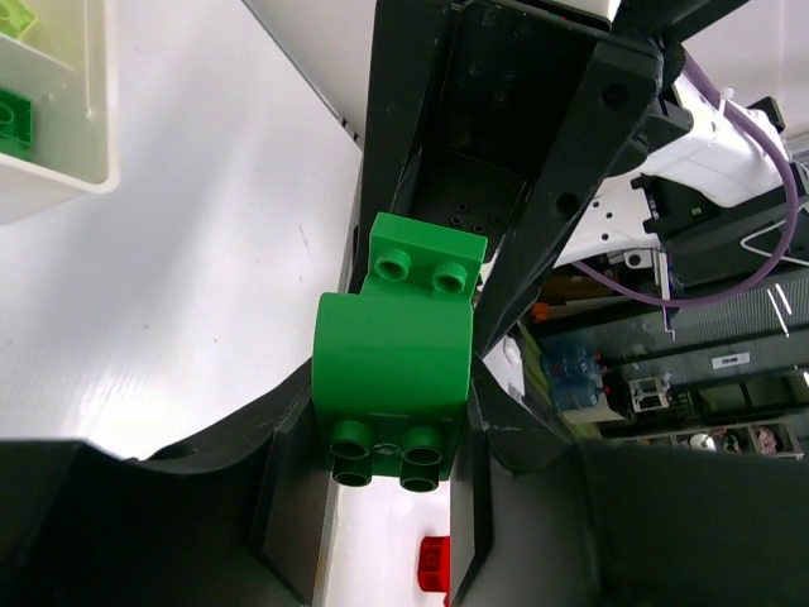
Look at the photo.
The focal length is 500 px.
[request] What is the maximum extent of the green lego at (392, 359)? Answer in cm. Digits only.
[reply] 6.9
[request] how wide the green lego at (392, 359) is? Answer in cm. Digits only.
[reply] 3.3
